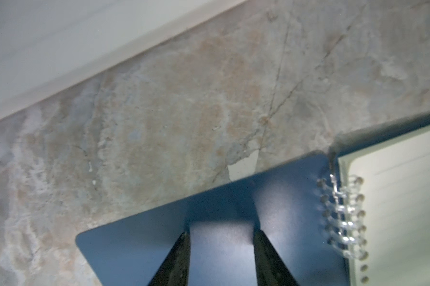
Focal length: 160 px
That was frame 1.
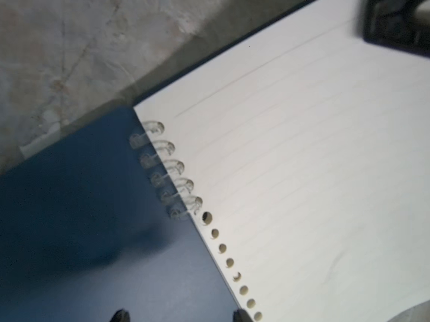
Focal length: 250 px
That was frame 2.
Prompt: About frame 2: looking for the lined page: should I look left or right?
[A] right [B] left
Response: [A] right

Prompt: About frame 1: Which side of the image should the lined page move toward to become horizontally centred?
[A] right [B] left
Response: [B] left

